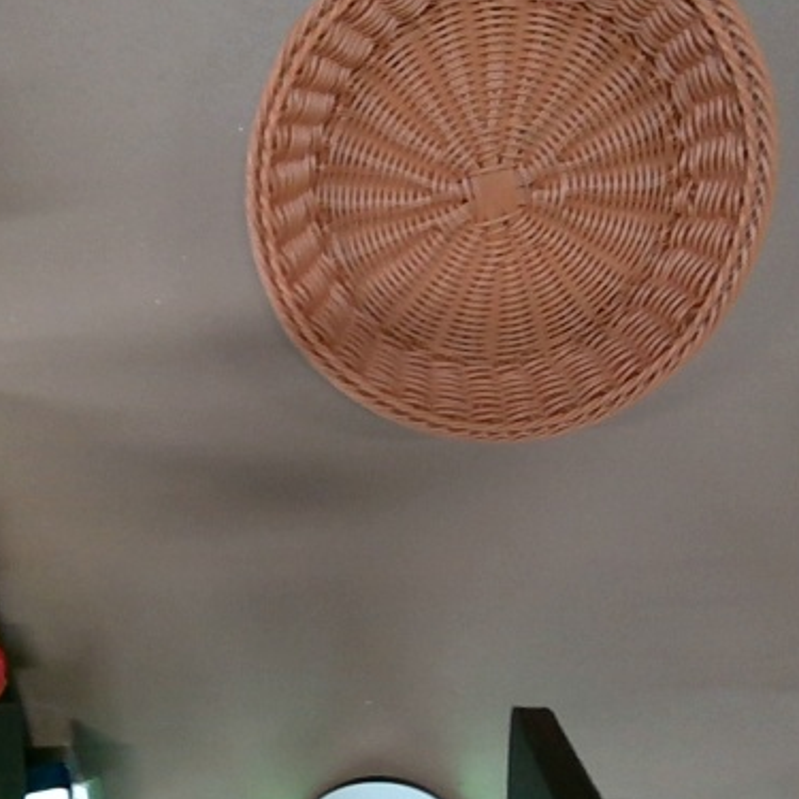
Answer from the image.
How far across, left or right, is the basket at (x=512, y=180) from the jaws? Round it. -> 12 cm to the right.
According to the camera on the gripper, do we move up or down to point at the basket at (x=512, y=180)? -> Up.
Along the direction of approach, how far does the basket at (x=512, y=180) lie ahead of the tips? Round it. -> 37 cm.
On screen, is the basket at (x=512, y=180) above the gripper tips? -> Yes.
